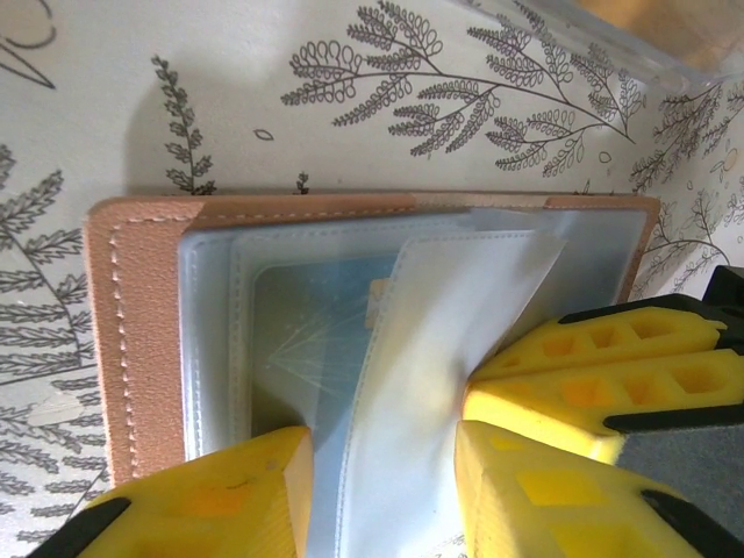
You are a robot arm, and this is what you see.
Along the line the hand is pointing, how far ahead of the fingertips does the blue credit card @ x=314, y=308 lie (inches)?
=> About 0.3 in along the axis.
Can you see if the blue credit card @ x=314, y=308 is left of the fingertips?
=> Yes
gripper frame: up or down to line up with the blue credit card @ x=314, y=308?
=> Move the gripper up.
